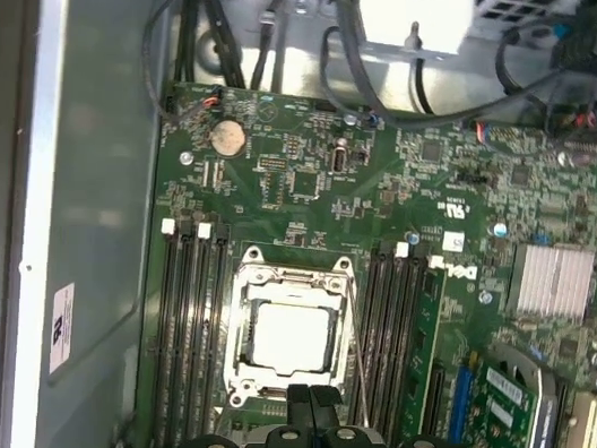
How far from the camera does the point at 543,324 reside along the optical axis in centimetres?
29.2

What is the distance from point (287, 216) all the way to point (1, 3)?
18.4 cm

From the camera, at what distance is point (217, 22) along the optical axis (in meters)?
0.269

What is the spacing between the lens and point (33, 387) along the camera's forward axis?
0.403 feet

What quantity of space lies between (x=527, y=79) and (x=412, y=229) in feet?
0.405

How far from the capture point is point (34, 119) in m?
0.117

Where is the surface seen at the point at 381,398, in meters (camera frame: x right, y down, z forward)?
(0.053, 0.113, 0.287)

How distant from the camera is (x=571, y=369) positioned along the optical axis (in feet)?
0.974

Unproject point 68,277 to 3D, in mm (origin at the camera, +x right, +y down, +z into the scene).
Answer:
(-85, 20, 162)

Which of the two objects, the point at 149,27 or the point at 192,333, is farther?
the point at 192,333

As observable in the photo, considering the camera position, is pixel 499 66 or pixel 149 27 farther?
pixel 499 66

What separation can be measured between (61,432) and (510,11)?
12.49 inches

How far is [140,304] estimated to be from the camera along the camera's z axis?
270 mm

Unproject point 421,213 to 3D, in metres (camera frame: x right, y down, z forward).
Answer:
(0.076, -0.007, 0.281)

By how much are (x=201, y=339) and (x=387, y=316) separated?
11.6 centimetres

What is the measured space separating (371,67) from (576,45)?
11.1 centimetres

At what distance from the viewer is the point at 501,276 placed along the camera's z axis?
0.945 ft

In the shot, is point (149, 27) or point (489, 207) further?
point (489, 207)

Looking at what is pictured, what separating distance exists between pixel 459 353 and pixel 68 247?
0.241 m

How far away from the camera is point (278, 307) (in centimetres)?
27.1

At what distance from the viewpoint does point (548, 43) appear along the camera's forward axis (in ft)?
0.963
